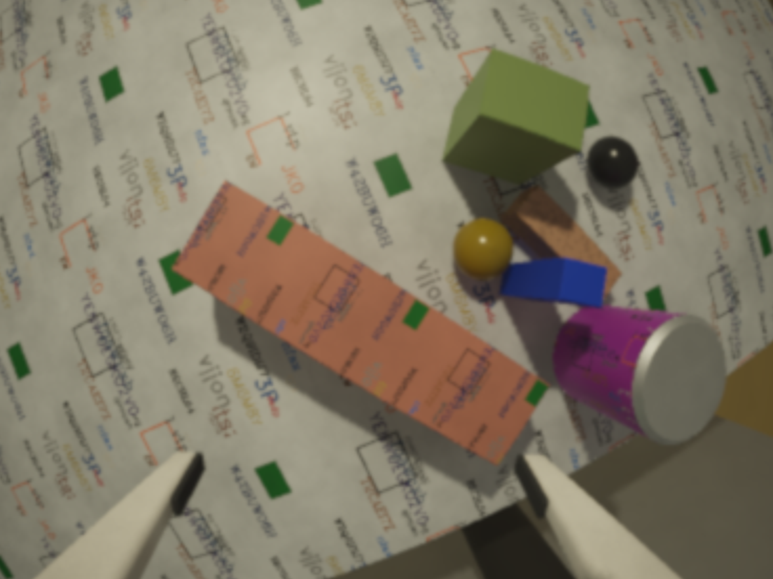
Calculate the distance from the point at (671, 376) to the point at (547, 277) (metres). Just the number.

0.087

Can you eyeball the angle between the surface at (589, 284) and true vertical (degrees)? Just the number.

90

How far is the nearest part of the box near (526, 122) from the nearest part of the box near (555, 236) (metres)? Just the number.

0.005

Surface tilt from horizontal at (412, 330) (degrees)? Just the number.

0

